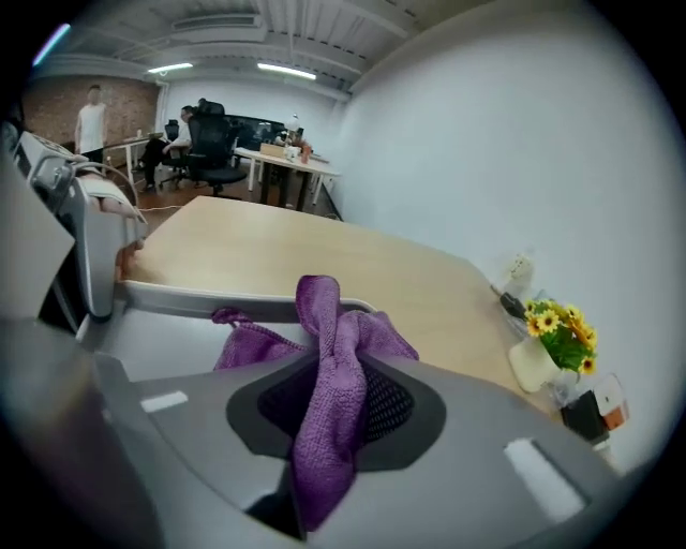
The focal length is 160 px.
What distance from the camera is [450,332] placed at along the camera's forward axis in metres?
0.218

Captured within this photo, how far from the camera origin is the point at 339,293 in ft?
0.423

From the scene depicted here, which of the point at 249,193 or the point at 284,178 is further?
the point at 249,193

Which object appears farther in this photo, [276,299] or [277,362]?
[276,299]

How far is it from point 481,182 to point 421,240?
0.476 meters

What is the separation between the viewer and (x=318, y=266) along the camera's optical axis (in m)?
0.230

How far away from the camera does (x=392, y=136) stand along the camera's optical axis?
124.7 cm

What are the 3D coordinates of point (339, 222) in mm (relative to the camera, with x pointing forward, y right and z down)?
(382, -5, -119)

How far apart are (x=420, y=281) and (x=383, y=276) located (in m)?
0.095

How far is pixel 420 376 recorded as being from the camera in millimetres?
63

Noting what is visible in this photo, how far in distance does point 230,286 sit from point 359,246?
239 mm

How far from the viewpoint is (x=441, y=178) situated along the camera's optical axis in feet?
2.654

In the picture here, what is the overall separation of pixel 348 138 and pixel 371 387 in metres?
3.193

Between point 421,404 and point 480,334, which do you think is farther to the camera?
point 480,334

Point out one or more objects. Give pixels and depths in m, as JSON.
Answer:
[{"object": "cloth", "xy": [332, 398], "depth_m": 0.067}]

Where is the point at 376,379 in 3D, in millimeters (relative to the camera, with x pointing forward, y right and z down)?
(74, 18, 56)

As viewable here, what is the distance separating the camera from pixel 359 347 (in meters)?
0.102

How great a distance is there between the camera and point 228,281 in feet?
0.510
